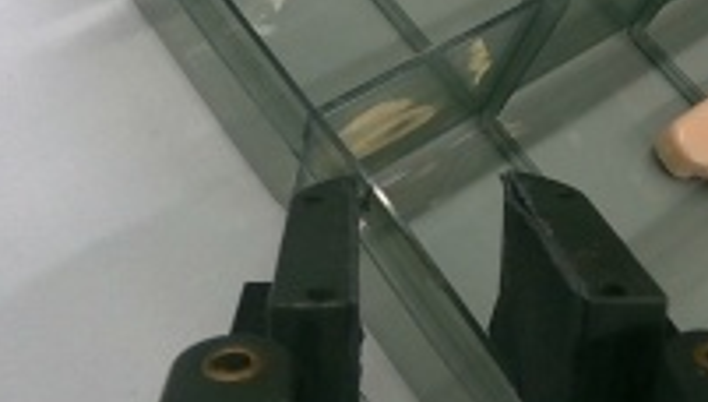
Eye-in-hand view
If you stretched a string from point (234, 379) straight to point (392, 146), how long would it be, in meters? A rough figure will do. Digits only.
0.08
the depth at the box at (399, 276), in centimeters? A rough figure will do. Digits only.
9
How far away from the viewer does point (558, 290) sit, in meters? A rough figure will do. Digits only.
0.08
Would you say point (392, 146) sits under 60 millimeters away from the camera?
No.
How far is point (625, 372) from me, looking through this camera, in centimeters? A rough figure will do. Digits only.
7
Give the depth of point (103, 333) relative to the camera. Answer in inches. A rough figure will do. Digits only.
5
